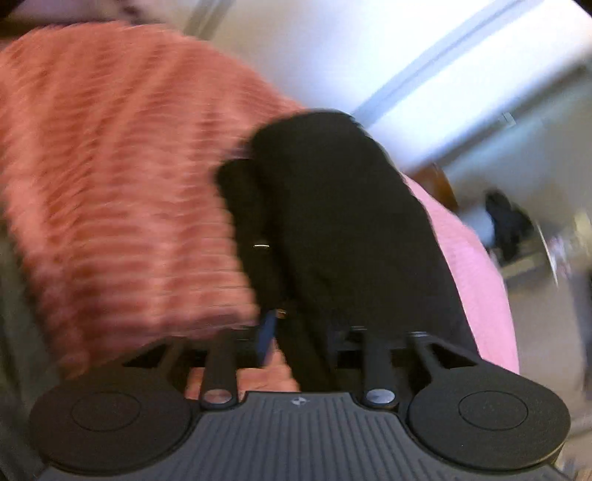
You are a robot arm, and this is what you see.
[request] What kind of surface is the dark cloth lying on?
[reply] It is lying on a soft, ribbed pinkish-orange fabric that looks like a bedspread.
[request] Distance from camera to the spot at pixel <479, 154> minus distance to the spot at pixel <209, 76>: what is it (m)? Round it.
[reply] 2.02 meters more distance.
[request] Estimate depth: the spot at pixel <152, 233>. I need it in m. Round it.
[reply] I'd say 0.18 meters.
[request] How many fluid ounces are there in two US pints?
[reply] There are 32 US fluid ounces in two US pints.
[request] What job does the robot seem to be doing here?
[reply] Handling or folding dark fabric
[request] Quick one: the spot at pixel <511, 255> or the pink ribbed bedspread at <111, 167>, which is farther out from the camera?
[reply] My answer is the spot at pixel <511, 255>.
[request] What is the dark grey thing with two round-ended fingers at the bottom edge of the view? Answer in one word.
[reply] Gripper
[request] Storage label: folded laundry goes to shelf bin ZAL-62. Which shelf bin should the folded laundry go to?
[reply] The folded laundry should go to shelf bin ZAL-62.
